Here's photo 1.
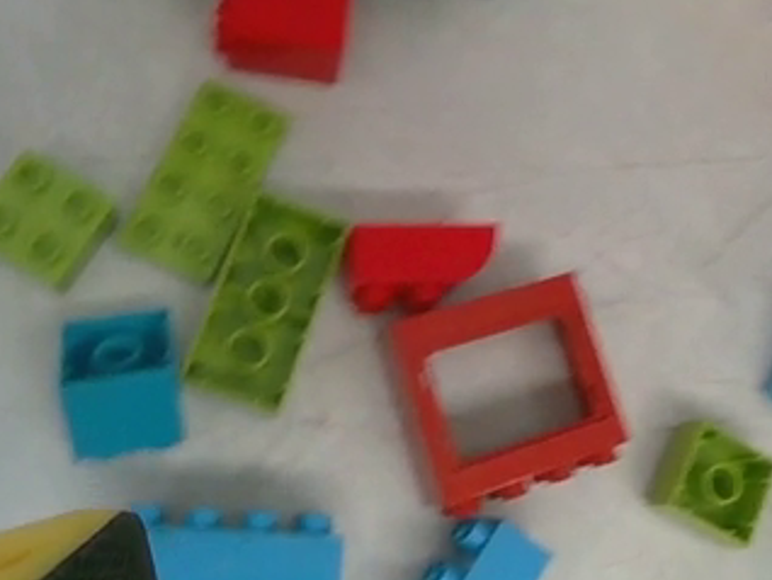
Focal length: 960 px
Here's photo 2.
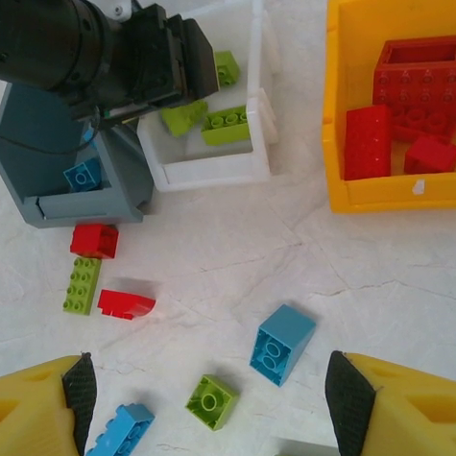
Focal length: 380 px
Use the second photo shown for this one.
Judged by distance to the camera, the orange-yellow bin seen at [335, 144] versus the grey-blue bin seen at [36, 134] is closer.
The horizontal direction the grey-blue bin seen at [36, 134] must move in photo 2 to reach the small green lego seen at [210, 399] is right.
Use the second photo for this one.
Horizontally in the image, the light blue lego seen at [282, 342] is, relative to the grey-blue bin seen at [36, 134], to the right.
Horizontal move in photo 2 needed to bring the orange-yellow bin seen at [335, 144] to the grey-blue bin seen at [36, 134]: left.
